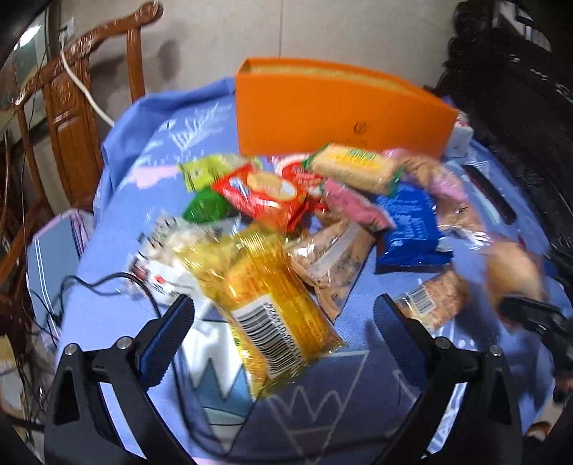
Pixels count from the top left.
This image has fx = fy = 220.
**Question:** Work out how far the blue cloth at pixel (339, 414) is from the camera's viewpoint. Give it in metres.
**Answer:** 0.111 metres

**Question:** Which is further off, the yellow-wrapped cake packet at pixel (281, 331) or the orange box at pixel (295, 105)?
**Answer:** the orange box

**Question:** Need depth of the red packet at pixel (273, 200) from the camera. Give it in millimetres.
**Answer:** 176 millimetres

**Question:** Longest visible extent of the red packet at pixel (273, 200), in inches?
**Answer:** 3.0 inches

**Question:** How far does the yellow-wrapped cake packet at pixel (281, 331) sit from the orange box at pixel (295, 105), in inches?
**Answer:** 9.3 inches

